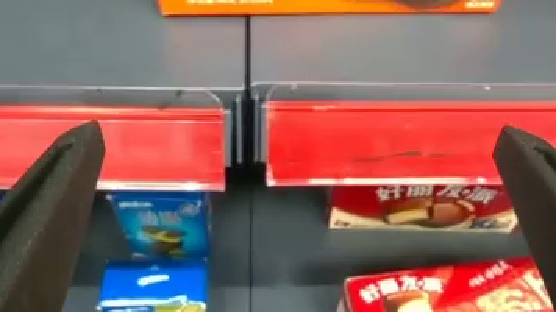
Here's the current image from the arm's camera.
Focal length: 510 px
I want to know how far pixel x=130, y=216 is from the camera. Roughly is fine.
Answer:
Around 54 centimetres.
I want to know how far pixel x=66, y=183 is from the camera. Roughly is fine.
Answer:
Around 10 centimetres.
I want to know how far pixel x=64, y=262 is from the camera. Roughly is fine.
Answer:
Around 10 centimetres.
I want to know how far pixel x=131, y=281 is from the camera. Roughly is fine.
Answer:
Around 45 centimetres.
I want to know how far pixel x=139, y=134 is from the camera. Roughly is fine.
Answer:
Around 23 centimetres.
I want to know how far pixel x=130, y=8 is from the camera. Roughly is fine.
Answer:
Around 26 centimetres.
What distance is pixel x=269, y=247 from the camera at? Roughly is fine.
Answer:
The depth is 62 centimetres.
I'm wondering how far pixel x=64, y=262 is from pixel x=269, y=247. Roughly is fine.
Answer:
It's about 54 centimetres.
